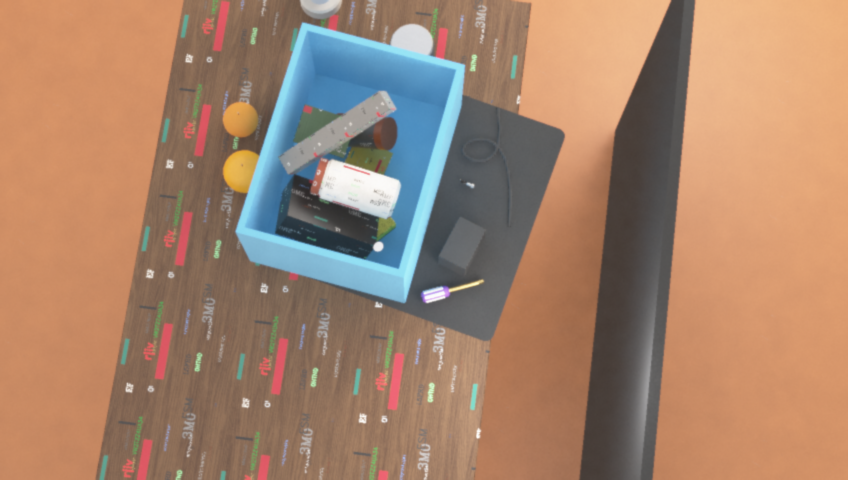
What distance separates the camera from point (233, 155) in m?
2.614

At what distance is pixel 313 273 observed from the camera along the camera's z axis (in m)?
2.576

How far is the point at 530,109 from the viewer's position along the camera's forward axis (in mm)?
3462

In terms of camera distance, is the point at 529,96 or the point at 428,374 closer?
the point at 428,374

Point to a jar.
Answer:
(355, 188)

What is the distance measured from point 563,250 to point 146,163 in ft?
3.390

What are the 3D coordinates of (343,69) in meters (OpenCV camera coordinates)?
(-0.152, -0.321, 2.648)

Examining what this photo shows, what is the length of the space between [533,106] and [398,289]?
3.585 ft

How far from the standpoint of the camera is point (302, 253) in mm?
2433

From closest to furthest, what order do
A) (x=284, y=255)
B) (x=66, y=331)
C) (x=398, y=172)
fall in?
(x=284, y=255) < (x=398, y=172) < (x=66, y=331)

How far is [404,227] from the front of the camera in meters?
2.642

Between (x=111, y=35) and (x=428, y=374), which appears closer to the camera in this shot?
(x=428, y=374)

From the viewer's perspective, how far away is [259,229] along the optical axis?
2.565 m

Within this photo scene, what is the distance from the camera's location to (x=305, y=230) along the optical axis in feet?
8.166

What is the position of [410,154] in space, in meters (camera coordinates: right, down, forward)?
(-0.026, -0.163, 2.676)

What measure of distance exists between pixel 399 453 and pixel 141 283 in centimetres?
57.5

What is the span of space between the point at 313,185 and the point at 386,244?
23.2 cm

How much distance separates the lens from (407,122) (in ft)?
8.831
